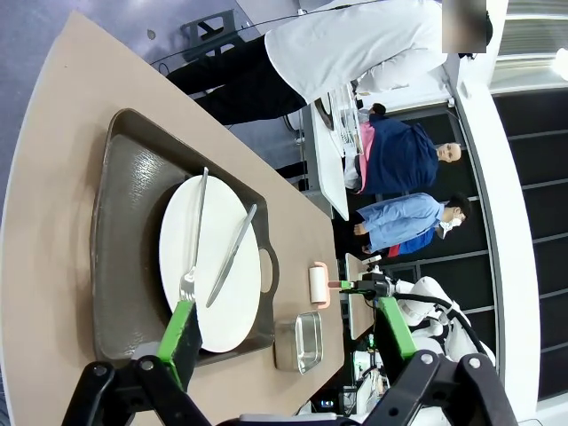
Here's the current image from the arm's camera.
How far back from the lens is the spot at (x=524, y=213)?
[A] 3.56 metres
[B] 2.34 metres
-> A
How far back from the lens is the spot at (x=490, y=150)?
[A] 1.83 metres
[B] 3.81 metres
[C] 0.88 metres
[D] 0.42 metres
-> B
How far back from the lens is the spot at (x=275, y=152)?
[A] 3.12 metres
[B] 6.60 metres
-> A
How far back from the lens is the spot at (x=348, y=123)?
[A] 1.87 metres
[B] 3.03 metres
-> A
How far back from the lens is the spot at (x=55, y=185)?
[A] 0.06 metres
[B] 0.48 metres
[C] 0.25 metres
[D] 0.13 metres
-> C
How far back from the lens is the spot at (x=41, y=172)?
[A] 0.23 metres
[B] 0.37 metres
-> A
